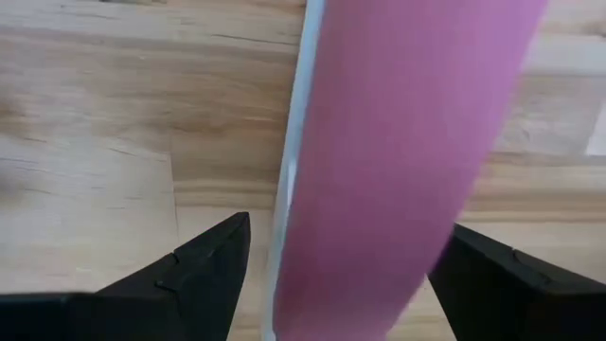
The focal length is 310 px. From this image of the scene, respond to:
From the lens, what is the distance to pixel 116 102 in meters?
0.111

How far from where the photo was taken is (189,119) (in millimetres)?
115

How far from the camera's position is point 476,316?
75 millimetres

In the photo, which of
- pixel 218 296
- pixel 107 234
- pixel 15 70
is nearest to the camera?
pixel 218 296

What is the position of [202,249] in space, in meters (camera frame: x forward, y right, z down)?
(0.076, -0.026, 0.019)

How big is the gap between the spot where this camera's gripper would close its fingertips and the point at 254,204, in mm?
38

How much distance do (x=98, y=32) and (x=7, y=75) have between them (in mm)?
35

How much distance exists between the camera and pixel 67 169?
0.380 ft

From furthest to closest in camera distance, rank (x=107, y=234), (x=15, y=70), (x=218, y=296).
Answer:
(x=107, y=234), (x=15, y=70), (x=218, y=296)

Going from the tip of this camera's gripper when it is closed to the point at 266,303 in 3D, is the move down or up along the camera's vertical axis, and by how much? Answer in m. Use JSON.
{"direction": "down", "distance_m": 0.043}

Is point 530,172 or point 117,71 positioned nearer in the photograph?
point 117,71

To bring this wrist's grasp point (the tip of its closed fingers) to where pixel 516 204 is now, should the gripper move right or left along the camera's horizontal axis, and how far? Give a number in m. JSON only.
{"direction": "right", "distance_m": 0.084}

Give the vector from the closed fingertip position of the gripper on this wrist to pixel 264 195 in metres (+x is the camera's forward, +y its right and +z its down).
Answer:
(0.017, -0.028, -0.009)

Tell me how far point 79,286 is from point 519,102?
7.92 inches

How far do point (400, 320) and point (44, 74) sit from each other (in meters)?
0.181

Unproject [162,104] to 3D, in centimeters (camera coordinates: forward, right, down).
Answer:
(11.2, -5.4, -2.5)

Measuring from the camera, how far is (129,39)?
10.5 cm

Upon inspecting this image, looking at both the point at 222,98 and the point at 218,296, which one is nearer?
the point at 218,296

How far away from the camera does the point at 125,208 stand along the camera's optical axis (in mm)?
122

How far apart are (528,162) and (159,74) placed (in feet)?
0.507

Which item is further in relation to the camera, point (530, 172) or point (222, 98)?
point (530, 172)

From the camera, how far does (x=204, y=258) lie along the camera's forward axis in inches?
2.81

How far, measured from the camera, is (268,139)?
4.71 inches

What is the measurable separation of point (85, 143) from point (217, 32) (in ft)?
0.212

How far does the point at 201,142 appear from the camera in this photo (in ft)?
0.386

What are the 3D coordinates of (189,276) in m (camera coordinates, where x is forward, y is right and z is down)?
(0.064, -0.025, 0.022)

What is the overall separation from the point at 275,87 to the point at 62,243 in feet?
0.354
